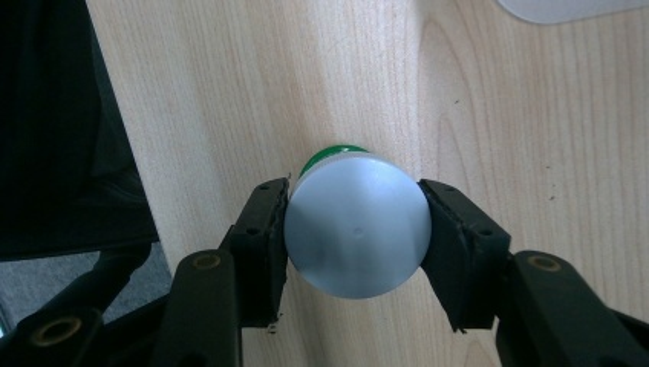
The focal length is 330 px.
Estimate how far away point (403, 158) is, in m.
0.144
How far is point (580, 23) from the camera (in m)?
0.132
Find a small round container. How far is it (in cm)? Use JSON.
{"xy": [357, 219], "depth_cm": 8.0}
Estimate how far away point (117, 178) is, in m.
0.265
